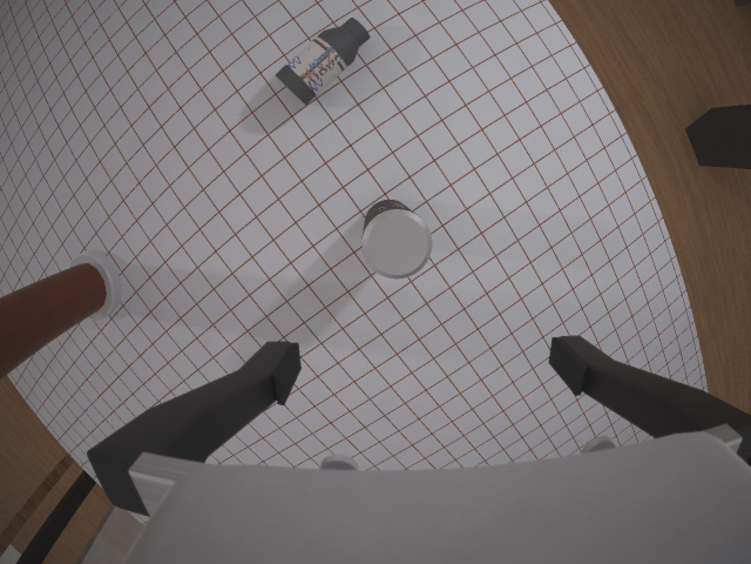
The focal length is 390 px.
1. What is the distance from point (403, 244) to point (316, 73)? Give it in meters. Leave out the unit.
0.19
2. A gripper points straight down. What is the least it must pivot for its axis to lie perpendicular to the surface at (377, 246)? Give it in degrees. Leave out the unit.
0
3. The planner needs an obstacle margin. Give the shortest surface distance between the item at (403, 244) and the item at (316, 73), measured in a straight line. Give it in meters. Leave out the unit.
0.13
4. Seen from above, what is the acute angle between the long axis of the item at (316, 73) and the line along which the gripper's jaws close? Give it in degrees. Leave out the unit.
43
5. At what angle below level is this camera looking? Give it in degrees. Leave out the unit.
74
